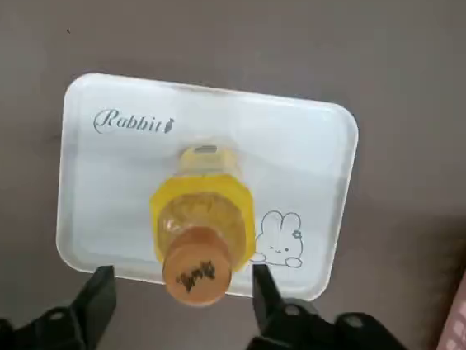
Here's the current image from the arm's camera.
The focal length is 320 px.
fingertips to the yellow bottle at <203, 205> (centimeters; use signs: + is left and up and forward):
-1, 3, 2
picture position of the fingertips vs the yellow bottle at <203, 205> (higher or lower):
lower
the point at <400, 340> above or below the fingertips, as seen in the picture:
below
